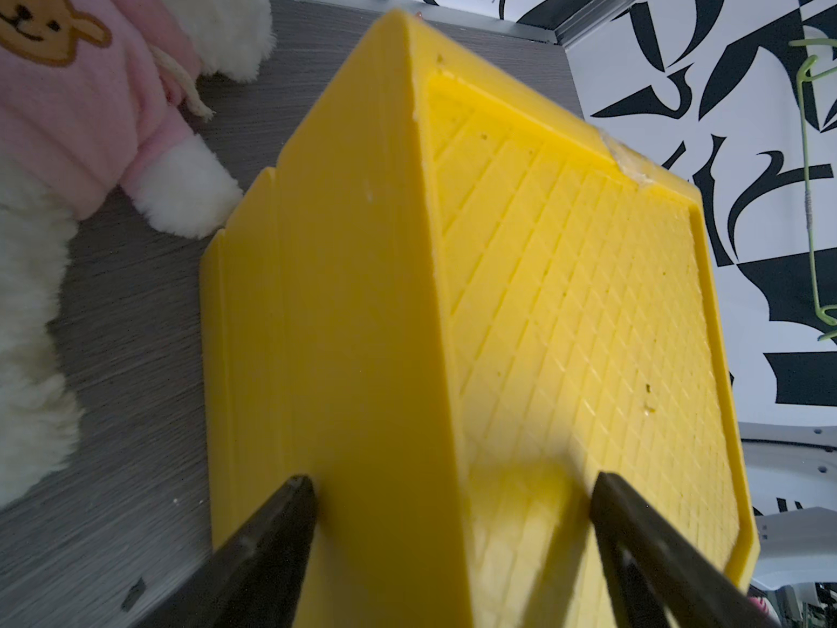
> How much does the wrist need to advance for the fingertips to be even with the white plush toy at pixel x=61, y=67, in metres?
0.095 m
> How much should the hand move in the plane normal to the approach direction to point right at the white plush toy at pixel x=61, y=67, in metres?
0.146 m left, 0.097 m up
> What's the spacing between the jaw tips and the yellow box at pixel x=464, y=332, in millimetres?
47 mm
